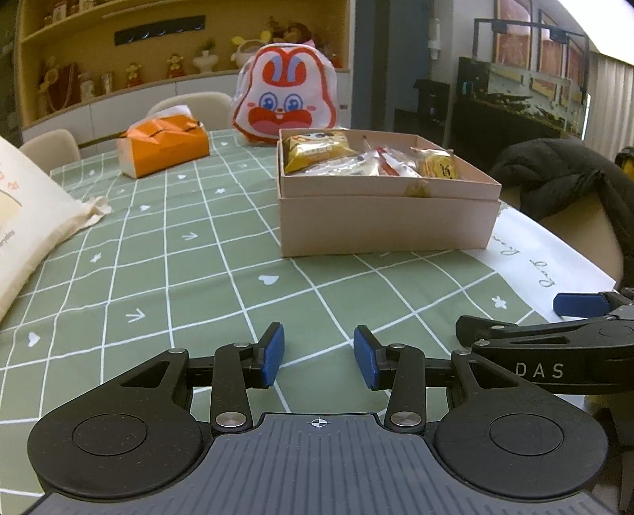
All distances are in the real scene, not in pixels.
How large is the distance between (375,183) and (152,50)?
156.4 centimetres

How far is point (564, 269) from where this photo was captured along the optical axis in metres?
0.23

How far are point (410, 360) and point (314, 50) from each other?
56.8 centimetres

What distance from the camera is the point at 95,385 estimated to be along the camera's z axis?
12.5 centimetres

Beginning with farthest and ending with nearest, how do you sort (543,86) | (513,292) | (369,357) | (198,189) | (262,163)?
1. (543,86)
2. (262,163)
3. (198,189)
4. (513,292)
5. (369,357)

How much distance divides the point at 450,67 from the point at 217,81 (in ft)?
5.67

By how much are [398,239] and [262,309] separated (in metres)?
0.13

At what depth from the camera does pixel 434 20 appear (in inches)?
63.53

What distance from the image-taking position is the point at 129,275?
21.1 cm

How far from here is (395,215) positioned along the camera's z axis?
0.23m

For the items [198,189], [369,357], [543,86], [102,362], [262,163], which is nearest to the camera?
[369,357]

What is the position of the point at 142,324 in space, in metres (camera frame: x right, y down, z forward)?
(-0.116, 0.041, 0.169)

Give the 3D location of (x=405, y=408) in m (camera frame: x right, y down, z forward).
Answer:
(0.022, 0.036, 0.065)

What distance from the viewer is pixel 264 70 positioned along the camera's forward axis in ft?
1.53

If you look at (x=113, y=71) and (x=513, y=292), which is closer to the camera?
(x=513, y=292)

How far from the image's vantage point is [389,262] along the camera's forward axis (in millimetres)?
232

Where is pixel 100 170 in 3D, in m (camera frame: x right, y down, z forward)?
(-0.447, -0.191, 0.469)

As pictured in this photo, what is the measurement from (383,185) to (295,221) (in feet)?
0.23

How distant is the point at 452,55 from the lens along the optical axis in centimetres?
166.2

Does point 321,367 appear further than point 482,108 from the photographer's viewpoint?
No

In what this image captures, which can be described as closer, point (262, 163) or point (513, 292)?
point (513, 292)

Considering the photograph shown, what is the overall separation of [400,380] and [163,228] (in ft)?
0.90

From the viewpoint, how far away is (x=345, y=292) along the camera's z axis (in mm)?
203
